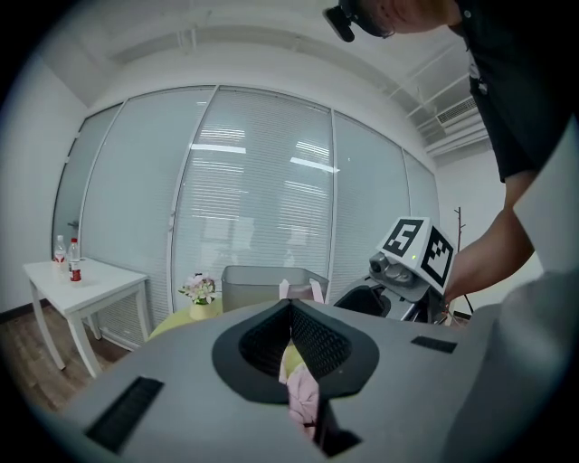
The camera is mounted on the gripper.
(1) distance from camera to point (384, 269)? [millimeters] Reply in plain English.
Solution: Point (384, 269) lies at roughly 156 millimeters from the camera.
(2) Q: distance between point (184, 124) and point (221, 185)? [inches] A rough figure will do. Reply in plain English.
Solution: distance from point (184, 124) to point (221, 185) is roughly 25 inches
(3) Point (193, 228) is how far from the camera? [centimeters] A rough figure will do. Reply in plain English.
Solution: From the lens, point (193, 228) is about 75 centimeters away.
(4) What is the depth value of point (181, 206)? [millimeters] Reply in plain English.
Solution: The camera sees point (181, 206) at a depth of 733 millimeters.
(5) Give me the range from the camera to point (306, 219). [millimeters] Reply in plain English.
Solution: The camera is separated from point (306, 219) by 932 millimeters.
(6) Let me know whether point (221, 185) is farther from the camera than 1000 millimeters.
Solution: no
